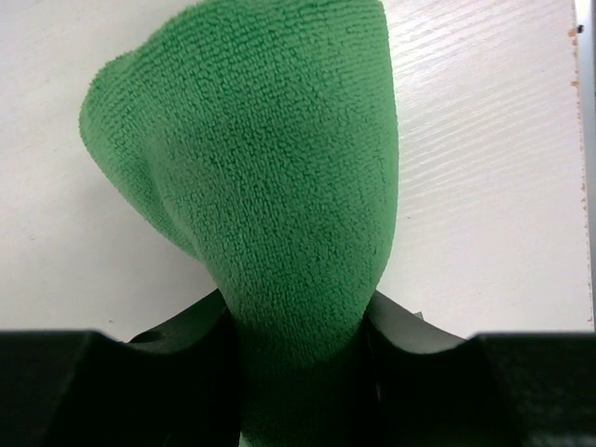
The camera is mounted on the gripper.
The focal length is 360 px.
measured depth of the green towel at column 271, row 186	79 mm.
d(the point at column 249, row 407, the green towel at column 271, row 186)	62 mm.
the point at column 249, row 407 depth value	100 mm.
the point at column 236, row 196 compared to the point at column 525, row 24, nearer	The point at column 236, row 196.
the point at column 335, row 387 depth	95 mm.
depth order the point at column 110, row 59 vs the point at column 112, row 88 - farther	The point at column 110, row 59.
